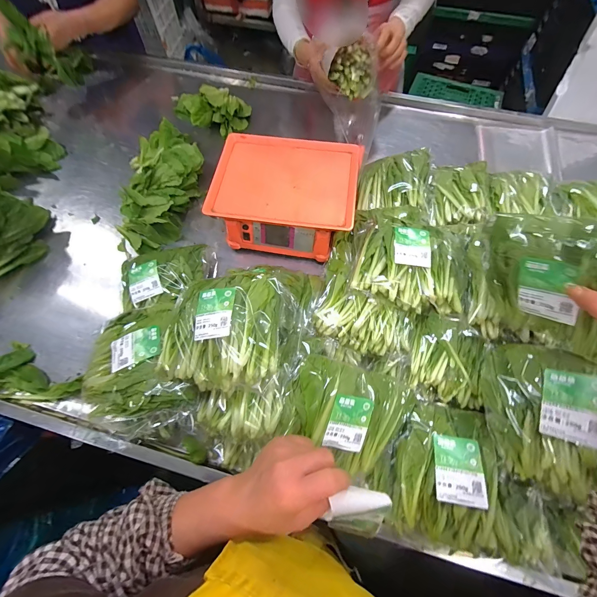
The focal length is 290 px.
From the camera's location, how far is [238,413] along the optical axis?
1.377 feet

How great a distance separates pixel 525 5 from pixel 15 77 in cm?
182.2

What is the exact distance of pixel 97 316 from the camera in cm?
62.4

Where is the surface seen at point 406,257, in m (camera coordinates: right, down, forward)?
(0.181, -0.069, 0.480)

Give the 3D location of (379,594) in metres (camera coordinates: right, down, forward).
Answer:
(0.288, 1.053, 1.017)

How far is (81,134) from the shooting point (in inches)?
32.27

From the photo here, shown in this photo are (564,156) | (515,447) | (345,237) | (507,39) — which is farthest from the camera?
(507,39)

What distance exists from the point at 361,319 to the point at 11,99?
43.54 inches

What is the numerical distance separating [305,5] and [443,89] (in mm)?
853

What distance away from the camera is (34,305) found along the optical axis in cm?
63.1

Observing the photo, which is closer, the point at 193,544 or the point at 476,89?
the point at 193,544

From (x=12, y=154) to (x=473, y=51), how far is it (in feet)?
5.704

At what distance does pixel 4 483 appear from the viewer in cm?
56.9

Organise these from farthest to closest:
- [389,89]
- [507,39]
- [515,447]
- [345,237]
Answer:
[507,39] > [389,89] > [345,237] > [515,447]

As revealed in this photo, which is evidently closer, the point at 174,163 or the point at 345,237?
the point at 345,237

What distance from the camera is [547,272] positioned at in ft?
1.082

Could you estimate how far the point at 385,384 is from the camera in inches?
17.01

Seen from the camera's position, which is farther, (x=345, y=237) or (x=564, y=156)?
(x=564, y=156)

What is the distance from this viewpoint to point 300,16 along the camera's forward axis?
0.749m

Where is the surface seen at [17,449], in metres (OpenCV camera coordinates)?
(-0.531, 0.286, 0.540)

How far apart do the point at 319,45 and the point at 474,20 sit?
1.005 metres

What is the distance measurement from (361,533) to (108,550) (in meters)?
0.289

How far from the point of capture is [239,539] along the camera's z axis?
282 millimetres
